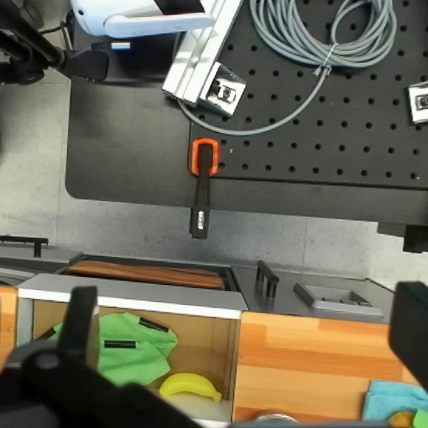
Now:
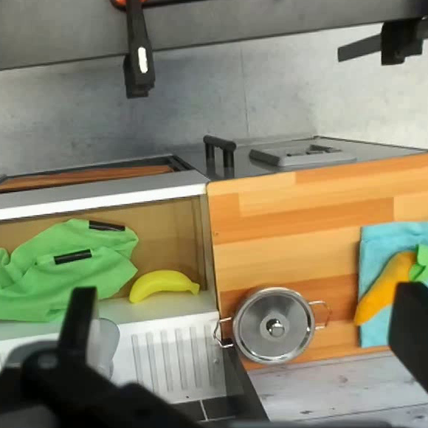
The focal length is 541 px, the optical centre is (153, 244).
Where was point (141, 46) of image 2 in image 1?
[202, 209]
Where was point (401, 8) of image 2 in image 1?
[417, 217]
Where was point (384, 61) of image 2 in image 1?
[406, 248]
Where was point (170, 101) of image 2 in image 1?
[238, 220]
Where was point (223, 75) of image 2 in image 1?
hidden
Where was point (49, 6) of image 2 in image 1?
[144, 164]
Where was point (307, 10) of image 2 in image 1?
[338, 205]
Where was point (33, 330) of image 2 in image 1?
hidden
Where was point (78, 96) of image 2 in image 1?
hidden
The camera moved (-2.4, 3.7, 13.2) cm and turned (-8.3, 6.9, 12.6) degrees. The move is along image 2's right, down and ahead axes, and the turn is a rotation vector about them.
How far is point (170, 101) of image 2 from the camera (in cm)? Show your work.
In image 1: (238, 220)
Lens distortion: small
Without the rotation = (238, 220) rotated by (8.3, -6.9, -12.6) degrees = (158, 131)
Disparity in y = 131 - 101 = 30 px
Pixels from centre = 131 - 244 = -113 px
Depth = (focal length * move down - pixels from centre * move ahead) / disparity = (541 * 3.7 - (-113) * 13.2) / 30 = (2001.7 - (-1491.6)) / 30 = 3493.3 / 30 = 116.4 cm
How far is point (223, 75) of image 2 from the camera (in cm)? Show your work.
In image 1: hidden, so can't triangulate
Depth ≈ 115.6 cm
